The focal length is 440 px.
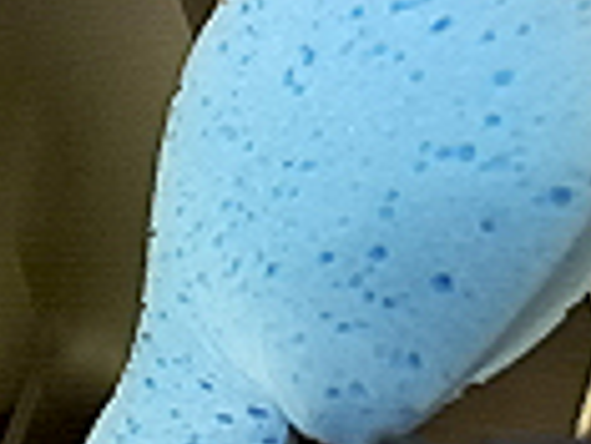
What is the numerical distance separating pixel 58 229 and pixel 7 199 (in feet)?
0.113

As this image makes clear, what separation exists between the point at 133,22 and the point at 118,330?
0.141 m

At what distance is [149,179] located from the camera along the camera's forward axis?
194 millimetres

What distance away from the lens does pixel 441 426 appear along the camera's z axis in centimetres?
17.0

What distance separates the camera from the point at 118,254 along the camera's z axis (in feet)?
0.643

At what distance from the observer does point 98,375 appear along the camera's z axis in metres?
0.192

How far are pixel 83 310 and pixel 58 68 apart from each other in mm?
118

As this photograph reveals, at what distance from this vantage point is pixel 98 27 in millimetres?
199

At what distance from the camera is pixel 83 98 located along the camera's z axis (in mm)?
201

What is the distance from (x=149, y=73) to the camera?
0.637 feet

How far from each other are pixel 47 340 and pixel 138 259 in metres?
0.060

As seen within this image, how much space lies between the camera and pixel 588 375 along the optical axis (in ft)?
0.532

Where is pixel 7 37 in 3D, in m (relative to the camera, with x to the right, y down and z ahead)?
(-0.145, -0.093, 0.210)

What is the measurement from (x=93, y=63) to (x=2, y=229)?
12.1 centimetres

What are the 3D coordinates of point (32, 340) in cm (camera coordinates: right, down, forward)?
(-14.9, 6.7, 23.5)

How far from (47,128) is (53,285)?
0.251 ft

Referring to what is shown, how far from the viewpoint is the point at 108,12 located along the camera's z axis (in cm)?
19.9

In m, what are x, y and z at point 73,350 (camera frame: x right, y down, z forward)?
(-0.103, 0.060, 0.194)
